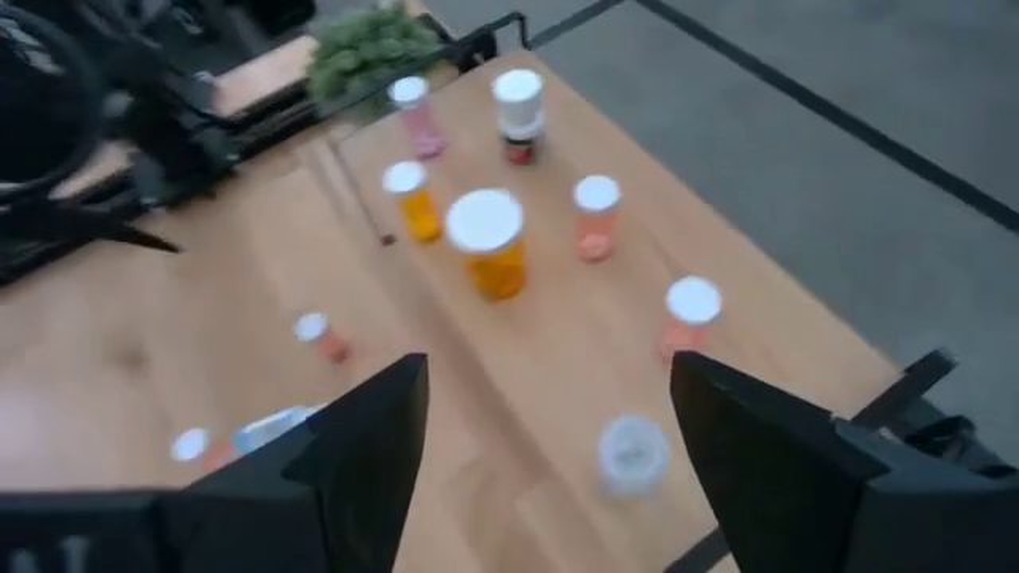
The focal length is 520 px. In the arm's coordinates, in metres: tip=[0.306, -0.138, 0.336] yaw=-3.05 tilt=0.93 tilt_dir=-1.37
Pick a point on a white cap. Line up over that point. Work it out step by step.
White cap: at (486, 212)
Spot straight below the gripper: (584, 549)
Gap right in the picture ~ -0.042 m
Gap up in the picture ~ 0.156 m
Picture right, in the arm's axes = (cos(yaw), sin(yaw)) = (cos(-3.05), sin(-3.05)) = (-0.996, -0.091)
Picture up, in the arm's axes = (-sin(yaw), cos(yaw)) = (0.091, -0.996)
Move = gap right * picture right + gap up * picture up = -0.042 * (-0.996, -0.091) + 0.156 * (0.091, -0.996) = (0.056, -0.152) m
Target = tip + move = (0.306, -0.138) + (0.056, -0.152) = (0.362, -0.290) m
Distance to move = sqrt(0.056**2 + (-0.152)**2) = 0.162 m
Lined up before moving (within 0.02 m)? 0.162 >= 0.02, so no
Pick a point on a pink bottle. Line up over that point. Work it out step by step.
Pink bottle: at (408, 93)
Spot straight below the gripper: (584, 549)
Gap right in the picture ~ -0.102 m
Gap up in the picture ~ 0.276 m
Picture right, in the arm's axes = (cos(yaw), sin(yaw)) = (cos(-3.05), sin(-3.05)) = (-0.996, -0.091)
Picture up, in the arm's axes = (-sin(yaw), cos(yaw)) = (0.091, -0.996)
Move = gap right * picture right + gap up * picture up = -0.102 * (-0.996, -0.091) + 0.276 * (0.091, -0.996) = (0.127, -0.266) m
Target = tip + move = (0.306, -0.138) + (0.127, -0.266) = (0.433, -0.404) m
Distance to move = sqrt(0.127**2 + (-0.266)**2) = 0.295 m
Lined up before moving (within 0.02 m)? 0.295 >= 0.02, so no
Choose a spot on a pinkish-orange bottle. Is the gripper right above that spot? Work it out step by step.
Pinkish-orange bottle: at (596, 191)
Spot straight below the gripper: (584, 549)
Gap right in the picture ~ 0.023 m
Gap up in the picture ~ 0.172 m
Picture right, in the arm's axes = (cos(yaw), sin(yaw)) = (cos(-3.05), sin(-3.05)) = (-0.996, -0.091)
Picture up, in the arm's axes = (-sin(yaw), cos(yaw)) = (0.091, -0.996)
Move = gap right * picture right + gap up * picture up = 0.023 * (-0.996, -0.091) + 0.172 * (0.091, -0.996) = (-0.007, -0.173) m
Target = tip + move = (0.306, -0.138) + (-0.007, -0.173) = (0.299, -0.311) m
Distance to move = sqrt((-0.007)**2 + (-0.173)**2) = 0.173 m
Lined up (within 0.02 m)? 0.173 >= 0.02, so no
